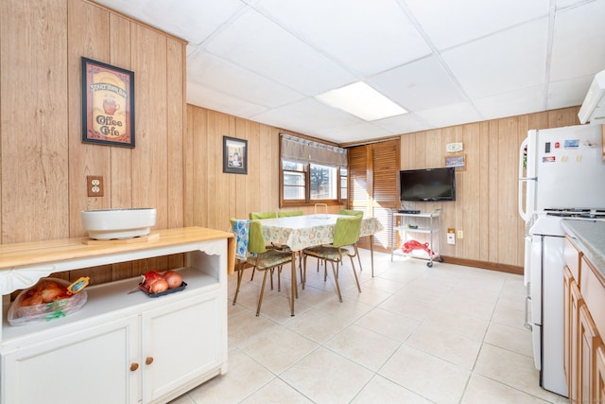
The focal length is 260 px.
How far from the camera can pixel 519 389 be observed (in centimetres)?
149

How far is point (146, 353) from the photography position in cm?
125

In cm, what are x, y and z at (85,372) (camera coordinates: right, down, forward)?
(-92, 72, 109)

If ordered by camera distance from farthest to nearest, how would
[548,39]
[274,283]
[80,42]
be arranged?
[274,283]
[548,39]
[80,42]

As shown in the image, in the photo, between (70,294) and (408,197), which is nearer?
(70,294)

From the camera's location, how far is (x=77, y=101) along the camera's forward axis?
1433mm

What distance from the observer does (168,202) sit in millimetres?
1784

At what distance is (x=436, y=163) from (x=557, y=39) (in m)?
2.60

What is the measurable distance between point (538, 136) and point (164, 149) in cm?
323

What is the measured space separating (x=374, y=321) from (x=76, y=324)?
2.08m

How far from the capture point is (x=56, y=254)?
104cm

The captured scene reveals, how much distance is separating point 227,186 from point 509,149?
4.08 metres

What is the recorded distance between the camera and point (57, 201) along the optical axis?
137 cm

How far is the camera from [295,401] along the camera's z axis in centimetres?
141

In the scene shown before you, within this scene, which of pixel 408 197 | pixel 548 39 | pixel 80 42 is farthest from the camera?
pixel 408 197

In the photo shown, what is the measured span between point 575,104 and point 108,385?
504 cm

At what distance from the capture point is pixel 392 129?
4367mm

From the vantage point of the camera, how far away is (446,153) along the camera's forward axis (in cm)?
425

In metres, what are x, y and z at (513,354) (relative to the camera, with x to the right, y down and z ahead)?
(1.49, 1.08, 1.82)

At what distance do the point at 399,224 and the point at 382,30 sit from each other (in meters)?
3.60

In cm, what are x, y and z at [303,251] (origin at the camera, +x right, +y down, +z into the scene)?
(2, 58, 304)

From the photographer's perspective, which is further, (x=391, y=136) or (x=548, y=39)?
(x=391, y=136)

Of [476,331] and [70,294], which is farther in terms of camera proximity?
[476,331]
